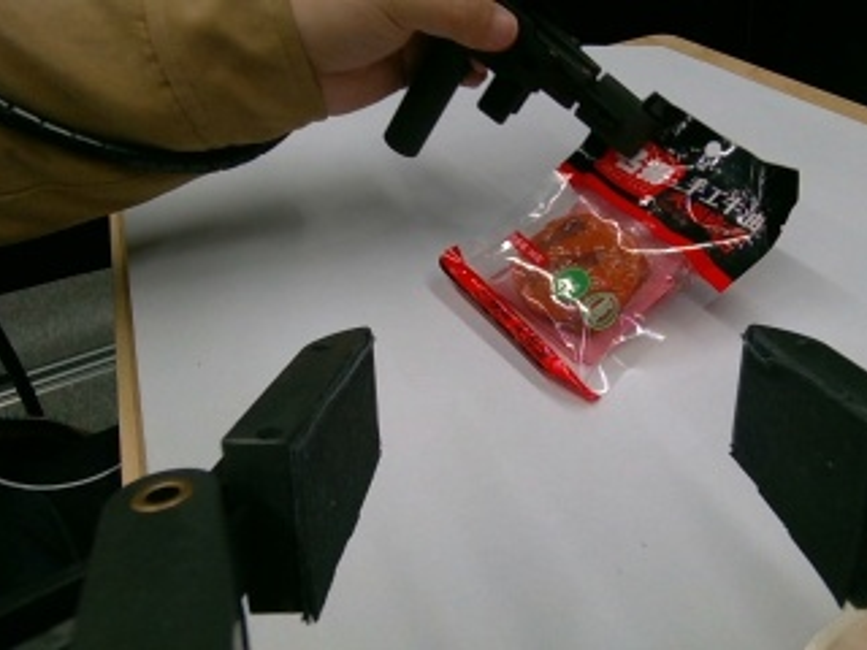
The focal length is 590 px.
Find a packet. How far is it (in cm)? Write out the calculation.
Position in the image: (657, 223)
Edge pixels: (507, 337), (734, 143)
Apparent span = √((734 − 507)² + (337 − 143)²) = 299 px
Actual span ≈ 14.6 cm
Depth = focal length × actual span ÷ apparent span = 590 × 14.6 ÷ 299 = 28.8 cm
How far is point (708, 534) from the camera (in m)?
0.207
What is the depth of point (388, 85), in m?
0.326
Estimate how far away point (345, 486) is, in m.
0.084
